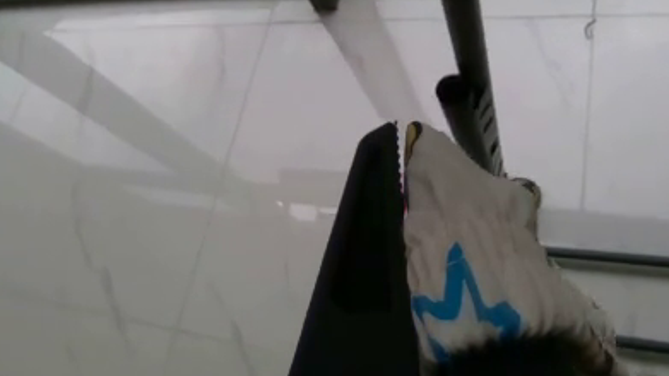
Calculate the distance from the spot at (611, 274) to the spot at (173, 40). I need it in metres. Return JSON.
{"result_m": 1.257}
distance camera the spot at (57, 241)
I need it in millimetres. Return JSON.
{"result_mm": 1464}
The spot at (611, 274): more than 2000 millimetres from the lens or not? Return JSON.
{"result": false}
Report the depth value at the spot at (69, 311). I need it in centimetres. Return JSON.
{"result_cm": 137.8}
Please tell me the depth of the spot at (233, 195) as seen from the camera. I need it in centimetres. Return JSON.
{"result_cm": 133.2}
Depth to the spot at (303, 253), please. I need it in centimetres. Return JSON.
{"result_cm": 122.3}
